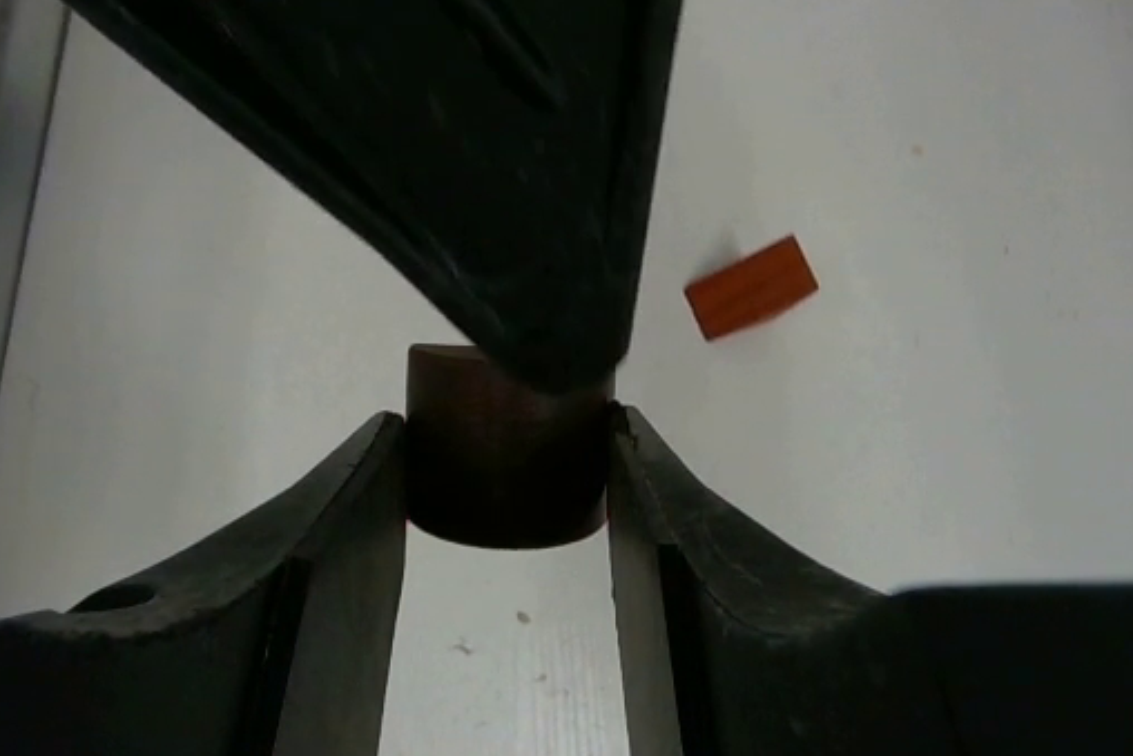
Taking its longest dimension, the brown block at pixel column 741, row 297 measures about 5.5 cm.
The estimated width of the brown block at pixel column 741, row 297 is 3.0 cm.
